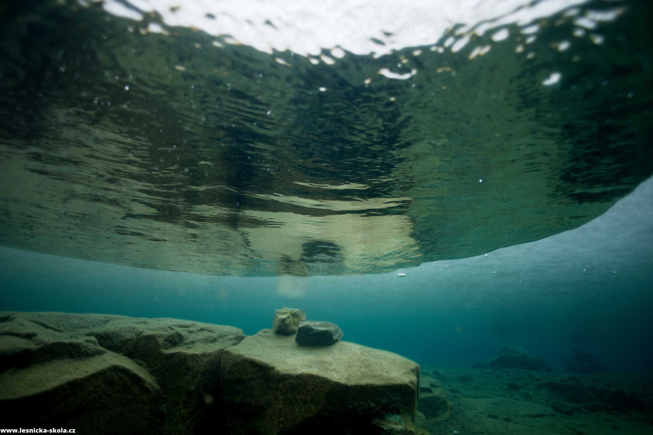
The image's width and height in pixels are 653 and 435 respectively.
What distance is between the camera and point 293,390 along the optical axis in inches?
252

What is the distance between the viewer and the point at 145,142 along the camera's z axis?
7.12m

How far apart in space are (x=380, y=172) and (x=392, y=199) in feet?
7.01

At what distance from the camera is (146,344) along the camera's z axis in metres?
7.50

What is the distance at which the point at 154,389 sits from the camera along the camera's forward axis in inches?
260

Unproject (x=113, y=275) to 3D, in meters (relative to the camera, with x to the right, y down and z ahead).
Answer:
(-35.43, 9.73, 43.19)

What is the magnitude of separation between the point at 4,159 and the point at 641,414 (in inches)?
1188

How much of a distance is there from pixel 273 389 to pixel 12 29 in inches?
352

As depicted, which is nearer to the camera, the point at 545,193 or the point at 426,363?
the point at 545,193

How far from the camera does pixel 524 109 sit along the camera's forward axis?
19.5 ft

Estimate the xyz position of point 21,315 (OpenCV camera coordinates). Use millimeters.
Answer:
(-11139, 3583, 9445)

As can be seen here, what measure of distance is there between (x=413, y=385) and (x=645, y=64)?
26.9 feet

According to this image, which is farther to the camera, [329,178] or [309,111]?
[329,178]

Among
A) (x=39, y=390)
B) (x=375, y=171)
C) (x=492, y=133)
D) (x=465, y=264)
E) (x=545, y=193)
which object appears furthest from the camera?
(x=465, y=264)

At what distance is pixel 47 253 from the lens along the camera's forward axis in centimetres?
2128

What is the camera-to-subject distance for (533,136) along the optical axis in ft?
22.2

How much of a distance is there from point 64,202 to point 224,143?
9546 millimetres

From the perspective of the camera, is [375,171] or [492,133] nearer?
[492,133]

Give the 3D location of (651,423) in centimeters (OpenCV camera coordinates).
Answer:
(1554, 985, 1238)

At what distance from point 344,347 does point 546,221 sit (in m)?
11.4

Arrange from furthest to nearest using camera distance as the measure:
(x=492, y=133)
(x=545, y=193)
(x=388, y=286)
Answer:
(x=388, y=286)
(x=545, y=193)
(x=492, y=133)

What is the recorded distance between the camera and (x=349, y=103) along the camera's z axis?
5.77 metres

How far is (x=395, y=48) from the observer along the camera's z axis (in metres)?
4.85
